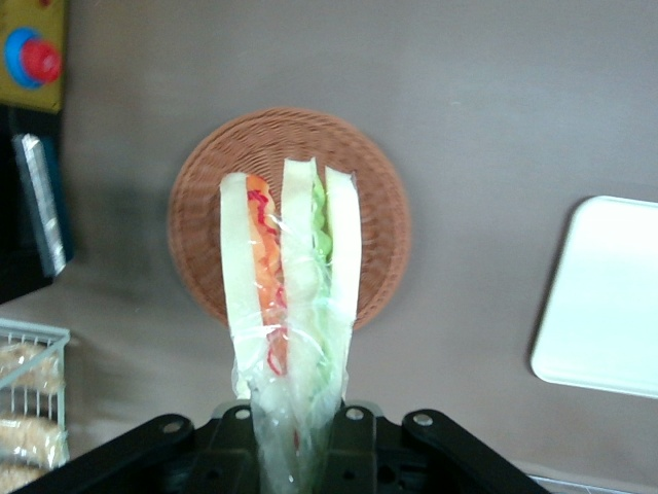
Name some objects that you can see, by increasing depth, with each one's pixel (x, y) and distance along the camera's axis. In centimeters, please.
red emergency stop button: [40, 60], 43.1 cm
brown wicker basket: [259, 142], 49.3 cm
white tray: [598, 329], 54.2 cm
packaged bread roll: [46, 378], 56.7 cm
white wire basket: [49, 343], 58.3 cm
packaged bread roll: [34, 439], 59.7 cm

